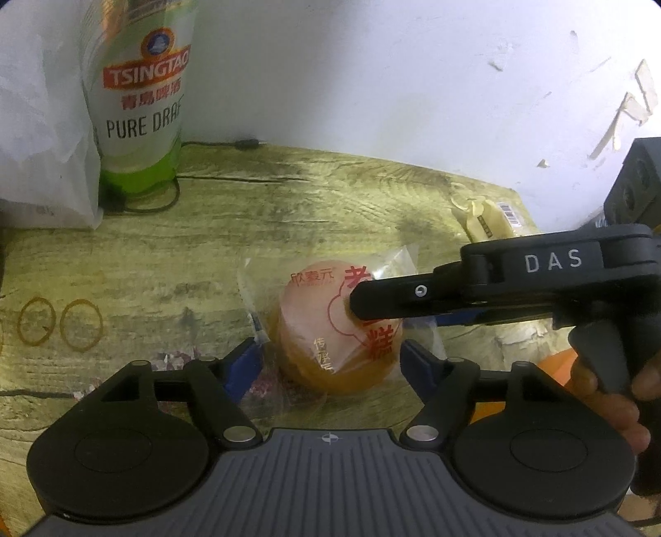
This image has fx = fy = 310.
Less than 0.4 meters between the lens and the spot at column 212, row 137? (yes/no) yes
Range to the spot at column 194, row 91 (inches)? approx. 6.8 inches
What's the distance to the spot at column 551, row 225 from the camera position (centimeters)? approx. 58.3 centimeters
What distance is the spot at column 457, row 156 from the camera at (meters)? approx. 0.312 meters
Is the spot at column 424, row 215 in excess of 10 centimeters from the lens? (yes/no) yes
